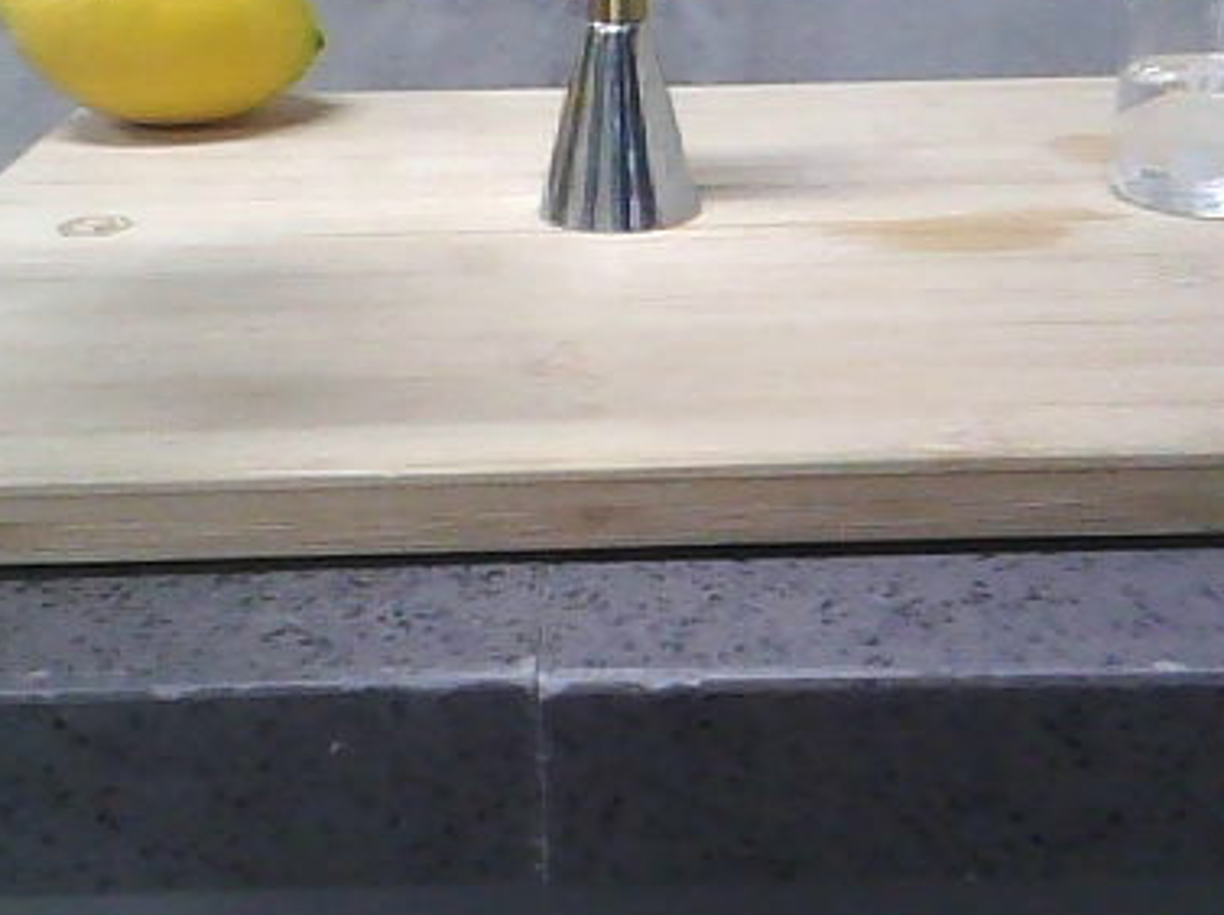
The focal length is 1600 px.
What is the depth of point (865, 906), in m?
0.286
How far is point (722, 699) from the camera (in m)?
0.244
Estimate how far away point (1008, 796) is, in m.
0.250
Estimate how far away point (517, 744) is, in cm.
24.8
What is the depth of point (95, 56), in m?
0.439
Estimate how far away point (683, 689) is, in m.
0.244
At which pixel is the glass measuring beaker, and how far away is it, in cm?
(1206, 128), 37.3 cm
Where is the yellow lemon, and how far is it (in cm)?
(147, 11), 43.7 cm
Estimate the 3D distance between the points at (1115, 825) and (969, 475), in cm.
6.0
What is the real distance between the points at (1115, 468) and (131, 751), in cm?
16.6
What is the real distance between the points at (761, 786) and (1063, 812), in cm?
4.8
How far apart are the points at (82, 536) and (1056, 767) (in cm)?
16.3
